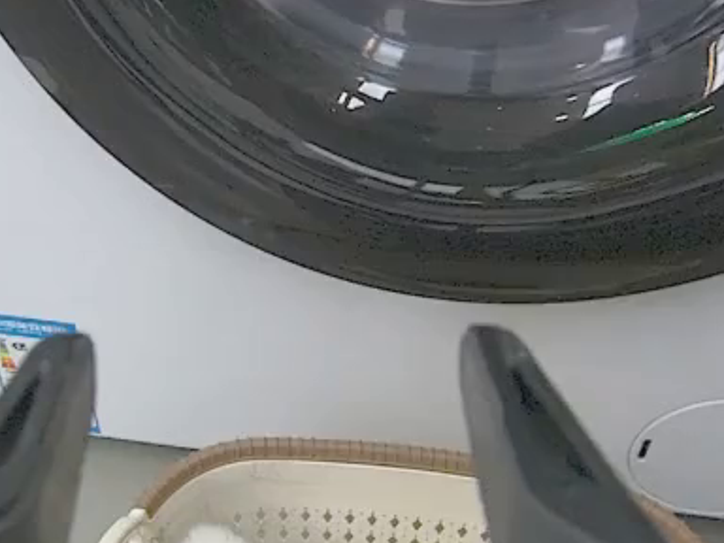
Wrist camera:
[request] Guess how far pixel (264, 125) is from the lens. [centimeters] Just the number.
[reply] 43.7
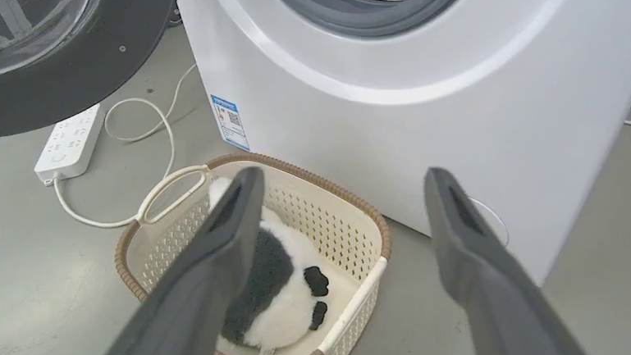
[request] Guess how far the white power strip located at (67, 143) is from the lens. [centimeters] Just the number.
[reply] 88.5
